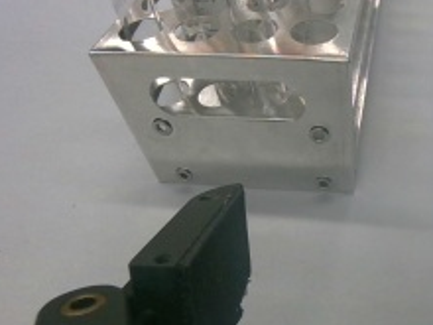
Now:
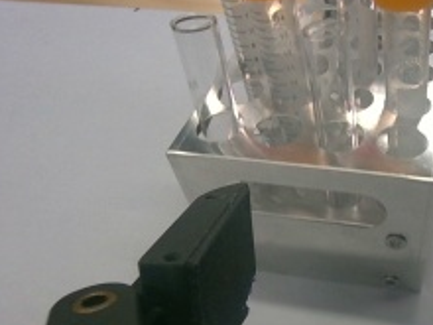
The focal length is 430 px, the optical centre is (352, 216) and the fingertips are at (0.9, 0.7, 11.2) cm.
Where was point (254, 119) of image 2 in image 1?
[177, 20]
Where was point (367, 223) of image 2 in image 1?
[289, 117]
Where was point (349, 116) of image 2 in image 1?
[265, 13]
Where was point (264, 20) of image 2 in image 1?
out of view
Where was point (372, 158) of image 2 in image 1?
[286, 45]
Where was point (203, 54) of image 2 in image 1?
out of view
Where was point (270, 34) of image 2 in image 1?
out of view
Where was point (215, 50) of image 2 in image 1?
out of view
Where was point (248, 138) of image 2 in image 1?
[170, 37]
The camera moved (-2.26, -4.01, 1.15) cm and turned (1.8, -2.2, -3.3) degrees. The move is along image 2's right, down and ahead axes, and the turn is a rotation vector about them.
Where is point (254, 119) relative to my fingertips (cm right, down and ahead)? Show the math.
In image 1: (177, 20)
Lens distortion: small
Without the rotation = (177, 20) rotated by (-1.8, 2.2, 3.3) degrees = (209, 30)
Disparity in y = 30 - 119 = -89 px
Pixels from centre = 30 - 216 = -186 px
Depth = (focal length * move down - pixels from centre * move ahead) / disparity = (430 * (-4.01) - (-186) * 1.15) / (-89) = (-1724.3 - (-213.9)) / (-89) = -1510.4 / (-89) = 17.0 cm
Right of the camera = (x - centre x) * depth / focal length = (254 - 352) * 17.0 / 430 = -3.9 cm
Down from the camera = (y - centre y) * depth / focal length = (119 - 216) * 17.0 / 430 = -3.8 cm
Offset = (right, down, depth) - fingertips = (-3.9, -3.8, 17.0) - (0.9, 0.7, 11.2) = (-4.8, -4.5, 5.8) cm
Between the fingers? no
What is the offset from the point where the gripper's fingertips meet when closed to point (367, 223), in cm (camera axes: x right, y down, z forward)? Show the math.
In image 1: (289, 117)
Lens distortion: small
Without the rotation = (289, 117) rotated by (-1.8, 2.2, 3.3) degrees = (311, 129)
Disparity in y = 129 - 223 = -94 px
Pixels from centre = 129 - 216 = -87 px
Depth = (focal length * move down - pixels from centre * move ahead) / disparity = (430 * (-4.01) - (-87) * 1.15) / (-94) = (-1724.3 - (-100.05)) / (-94) = -1624.25 / (-94) = 17.3 cm
Right of the camera = (x - centre x) * depth / focal length = (367 - 352) * 17.3 / 430 = 0.6 cm
Down from the camera = (y - centre y) * depth / focal length = (223 - 216) * 17.3 / 430 = 0.3 cm
Offset = (right, down, depth) - fingertips = (0.6, 0.3, 17.3) - (0.9, 0.7, 11.2) = (-0.3, -0.4, 6.1) cm
Between the fingers? no
